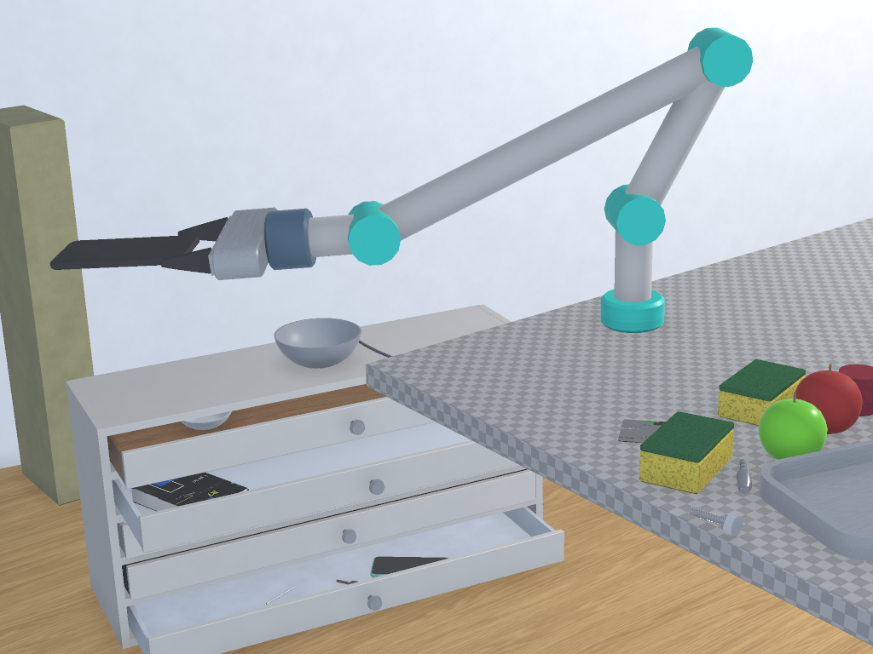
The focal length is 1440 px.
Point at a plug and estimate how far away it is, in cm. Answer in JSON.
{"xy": [743, 478], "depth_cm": 132.4}
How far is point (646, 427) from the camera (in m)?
1.465
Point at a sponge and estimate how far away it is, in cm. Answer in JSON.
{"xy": [757, 390], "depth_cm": 146.0}
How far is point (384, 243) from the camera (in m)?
1.613
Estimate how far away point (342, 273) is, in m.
3.561
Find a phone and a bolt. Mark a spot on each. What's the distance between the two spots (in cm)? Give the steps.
Phone: pixel (122, 252), depth ≈ 165.2 cm
Bolt: pixel (728, 522), depth ≈ 123.9 cm
Offset across the image ≈ 66.2 cm
Depth offset = 165.2 − 123.9 = 41.3 cm
Straight-line distance = √(offset across the image² + depth offset²) = √(66.2² + 41.3²) = 78.0 cm
